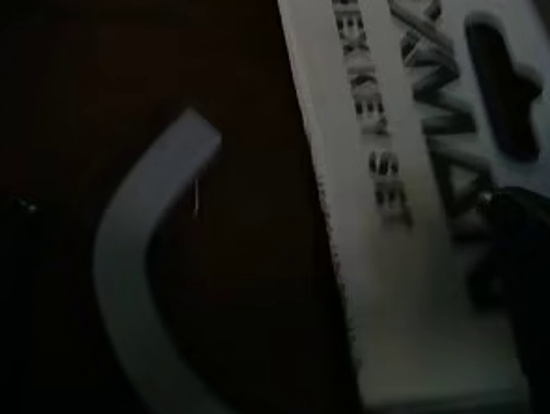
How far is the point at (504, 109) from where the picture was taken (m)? I'd estimate 0.131m.
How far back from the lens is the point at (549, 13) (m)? The point at (549, 13) sits about 0.142m away.
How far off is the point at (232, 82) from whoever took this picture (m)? 0.125m from the camera.
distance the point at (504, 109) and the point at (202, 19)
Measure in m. Estimated: 0.053m.
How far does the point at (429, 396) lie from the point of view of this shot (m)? 0.110m, roughly.
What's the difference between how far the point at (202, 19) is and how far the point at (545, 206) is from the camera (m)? Approximately 0.029m.
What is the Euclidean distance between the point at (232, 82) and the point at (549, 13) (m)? They're about 0.061m apart.
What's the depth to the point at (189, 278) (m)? Approximately 0.113m.
